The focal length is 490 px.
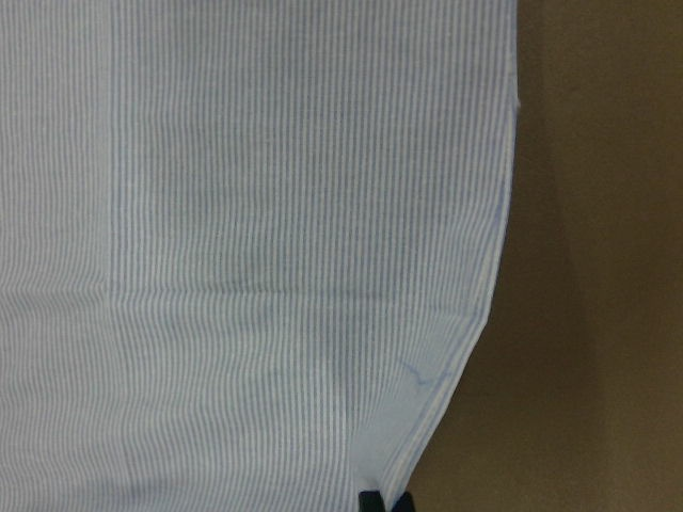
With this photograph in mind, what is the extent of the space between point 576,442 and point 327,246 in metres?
0.120

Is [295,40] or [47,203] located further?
[47,203]

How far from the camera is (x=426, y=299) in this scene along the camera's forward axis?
0.188 meters

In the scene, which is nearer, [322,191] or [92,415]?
[322,191]

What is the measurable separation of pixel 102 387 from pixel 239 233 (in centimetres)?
9.1

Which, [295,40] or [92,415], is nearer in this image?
[295,40]

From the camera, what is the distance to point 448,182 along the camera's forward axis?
182mm

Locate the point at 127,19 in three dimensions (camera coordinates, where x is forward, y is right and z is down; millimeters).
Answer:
(195, -85, -93)

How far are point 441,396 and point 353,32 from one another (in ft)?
0.447

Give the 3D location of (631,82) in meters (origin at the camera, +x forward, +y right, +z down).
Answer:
(0.171, 0.101, -0.060)

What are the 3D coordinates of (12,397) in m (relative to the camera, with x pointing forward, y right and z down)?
(0.219, -0.147, 0.064)

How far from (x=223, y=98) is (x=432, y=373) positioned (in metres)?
0.132

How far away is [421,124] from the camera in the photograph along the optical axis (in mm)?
182

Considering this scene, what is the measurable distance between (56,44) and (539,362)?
23.0 centimetres

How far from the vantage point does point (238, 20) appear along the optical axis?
18.9 cm

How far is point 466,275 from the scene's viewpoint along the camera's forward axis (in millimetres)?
184

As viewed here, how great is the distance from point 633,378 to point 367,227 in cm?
11.2

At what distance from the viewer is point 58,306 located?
21.0 cm

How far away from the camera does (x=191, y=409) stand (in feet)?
0.664

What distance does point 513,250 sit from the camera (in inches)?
7.21

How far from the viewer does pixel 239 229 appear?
197 millimetres
